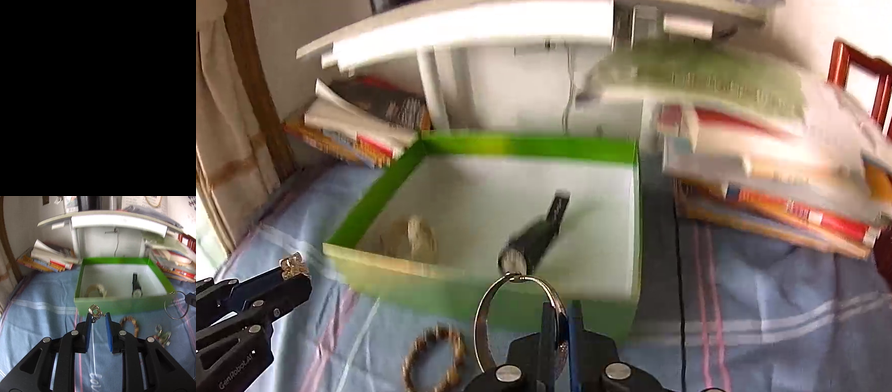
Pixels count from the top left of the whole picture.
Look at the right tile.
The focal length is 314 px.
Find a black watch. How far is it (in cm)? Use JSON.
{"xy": [534, 236], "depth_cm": 29.0}
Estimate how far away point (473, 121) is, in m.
0.55
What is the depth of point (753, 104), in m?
0.19
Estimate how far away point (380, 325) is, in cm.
25.0
